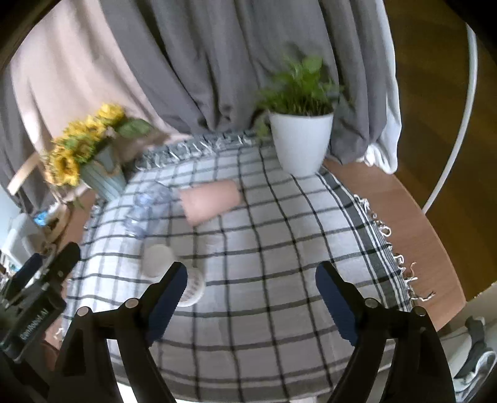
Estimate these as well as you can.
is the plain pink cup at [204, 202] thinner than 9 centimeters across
Yes
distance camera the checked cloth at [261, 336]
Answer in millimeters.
It's roughly 230 millimeters from the lens.
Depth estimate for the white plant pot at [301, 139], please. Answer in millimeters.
I'd say 362 millimeters.
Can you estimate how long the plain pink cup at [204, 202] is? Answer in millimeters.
That's around 111 millimeters.
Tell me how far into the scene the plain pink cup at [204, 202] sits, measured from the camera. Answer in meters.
The camera is 0.344 meters from the plain pink cup at [204, 202].
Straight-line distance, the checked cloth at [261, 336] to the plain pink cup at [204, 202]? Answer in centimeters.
Around 24.7 centimeters.
